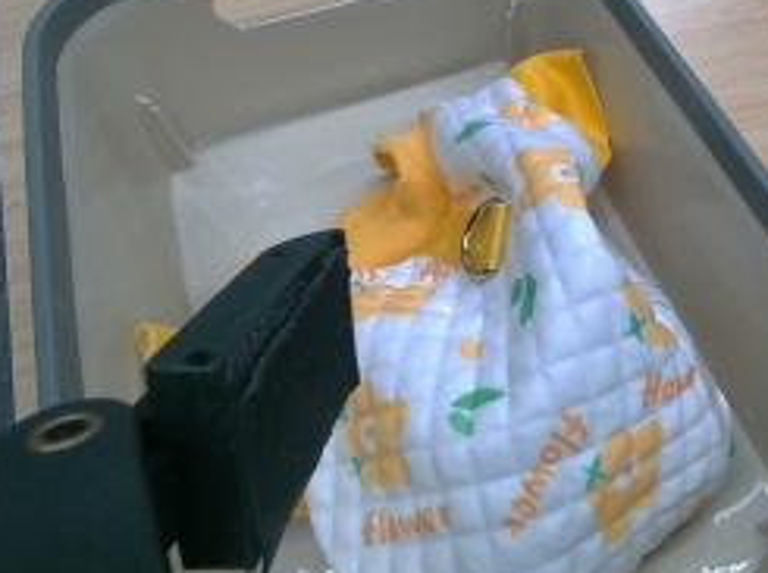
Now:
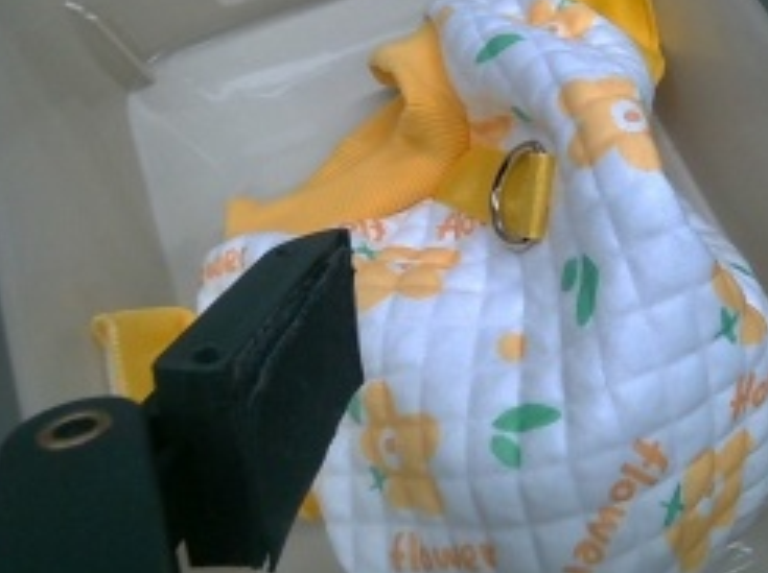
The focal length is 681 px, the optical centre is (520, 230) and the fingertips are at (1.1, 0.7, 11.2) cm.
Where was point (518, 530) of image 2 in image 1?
[468, 488]
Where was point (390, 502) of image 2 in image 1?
[366, 484]
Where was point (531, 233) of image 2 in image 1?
[490, 265]
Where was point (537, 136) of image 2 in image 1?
[498, 193]
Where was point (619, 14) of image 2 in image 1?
[574, 115]
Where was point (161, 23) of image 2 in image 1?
[205, 118]
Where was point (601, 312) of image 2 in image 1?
[537, 313]
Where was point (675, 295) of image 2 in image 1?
[593, 299]
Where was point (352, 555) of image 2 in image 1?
[331, 536]
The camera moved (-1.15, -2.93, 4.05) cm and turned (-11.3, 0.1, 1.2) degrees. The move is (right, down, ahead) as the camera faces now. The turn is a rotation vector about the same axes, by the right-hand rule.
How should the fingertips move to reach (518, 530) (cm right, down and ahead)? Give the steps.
Same point in image 1: (468, 488)
Lens distortion: small
Corrected for the turn = (468, 488) rotated by (11.3, -0.1, -1.2) degrees = (473, 344)
Parallax in y = 344 - 530 = -186 px
Pixels from centre = 344 - 230 = 114 px
Depth = (focal length * move down - pixels from centre * move ahead) / parallax = (681 * (-2.93) - 114 * 4.05) / (-186) = (-1995.33 - 461.7) / (-186) = -2457.03 / (-186) = 13.2 cm
Right of the camera = (x - centre x) * depth / focal length = (518 - 520) * 13.2 / 681 = 0.0 cm
Down from the camera = (y - centre y) * depth / focal length = (530 - 230) * 13.2 / 681 = 5.8 cm
From the fingertips = (right, down, depth) - fingertips = (0.0, 5.8, 13.2) - (1.1, 0.7, 11.2) = (-1.1, 5.1, 2.0) cm
Would the fingertips close on that exact spot? no
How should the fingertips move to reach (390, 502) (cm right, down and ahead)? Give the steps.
Same point in image 1: (366, 484)
Lens distortion: small
Corrected for the turn = (366, 484) rotated by (11.3, -0.1, -1.2) degrees = (376, 343)
Parallax in y = 343 - 502 = -159 px
Pixels from centre = 343 - 230 = 113 px
Depth = (focal length * move down - pixels from centre * move ahead) / parallax = (681 * (-2.93) - 113 * 4.05) / (-159) = (-1995.33 - 457.65) / (-159) = -2452.98 / (-159) = 15.4 cm
Right of the camera = (x - centre x) * depth / focal length = (390 - 520) * 15.4 / 681 = -2.9 cm
Down from the camera = (y - centre y) * depth / focal length = (502 - 230) * 15.4 / 681 = 6.2 cm
From the fingertips = (right, down, depth) - fingertips = (-2.9, 6.2, 15.4) - (1.1, 0.7, 11.2) = (-4.0, 5.5, 4.2) cm
Would the fingertips close on that exact spot? no
